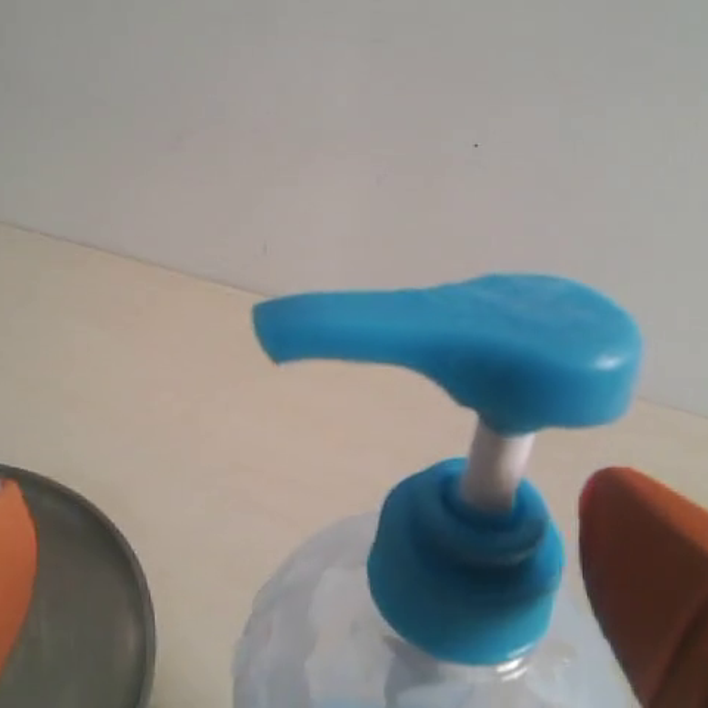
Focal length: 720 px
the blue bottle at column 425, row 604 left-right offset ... right by 19 mm
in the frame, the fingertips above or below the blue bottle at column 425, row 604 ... above
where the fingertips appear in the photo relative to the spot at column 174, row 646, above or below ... above
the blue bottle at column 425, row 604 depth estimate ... 117 mm
